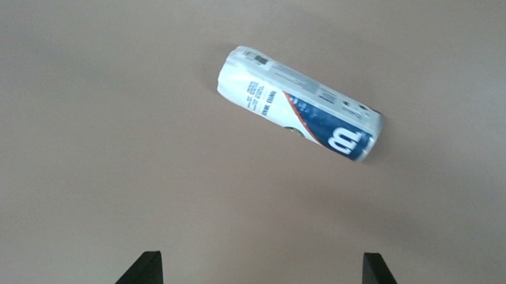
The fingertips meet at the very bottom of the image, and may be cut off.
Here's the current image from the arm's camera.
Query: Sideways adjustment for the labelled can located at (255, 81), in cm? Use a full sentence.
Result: Measured left/right from the fingertips, the labelled can located at (255, 81) sits 2.6 cm left.
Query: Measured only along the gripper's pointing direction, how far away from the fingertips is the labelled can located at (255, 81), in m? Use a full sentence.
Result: The gripper's remaining advance to be level with the labelled can located at (255, 81) is 0.276 m.
